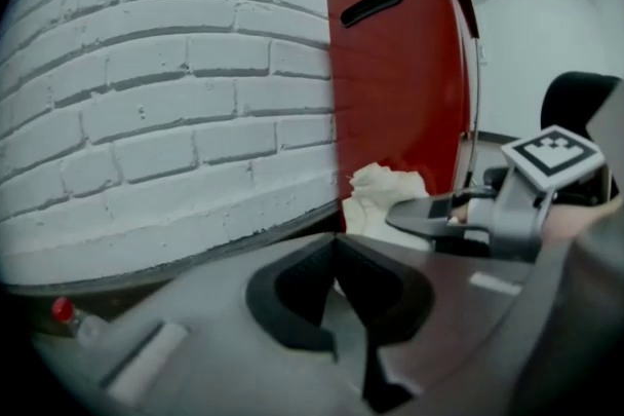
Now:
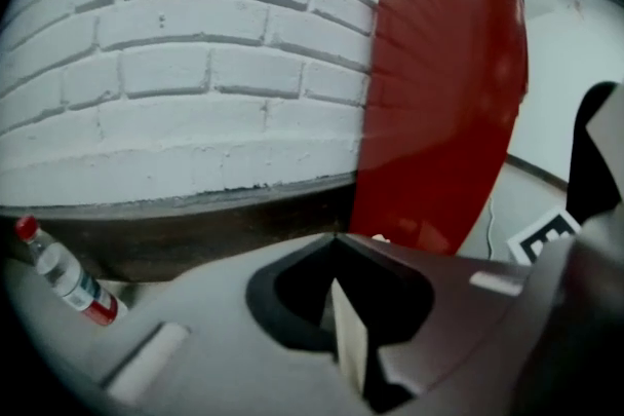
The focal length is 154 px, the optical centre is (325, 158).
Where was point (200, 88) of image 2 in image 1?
[192, 166]
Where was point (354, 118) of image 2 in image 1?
[329, 154]
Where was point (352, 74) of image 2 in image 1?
[320, 118]
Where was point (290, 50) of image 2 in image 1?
[262, 115]
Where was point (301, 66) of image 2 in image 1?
[274, 126]
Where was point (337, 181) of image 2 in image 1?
[323, 211]
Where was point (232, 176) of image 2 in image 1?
[234, 229]
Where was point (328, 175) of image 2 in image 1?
[315, 208]
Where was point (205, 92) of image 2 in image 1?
[197, 168]
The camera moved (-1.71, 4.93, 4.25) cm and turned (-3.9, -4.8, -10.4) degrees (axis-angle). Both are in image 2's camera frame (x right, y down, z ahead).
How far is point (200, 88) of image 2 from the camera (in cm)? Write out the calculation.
In image 1: (192, 166)
Lens distortion: too large to triangulate
Estimated depth ≈ 14.4 cm
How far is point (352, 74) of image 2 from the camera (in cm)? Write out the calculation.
In image 1: (320, 118)
Lens distortion: too large to triangulate
Estimated depth ≈ 24.4 cm
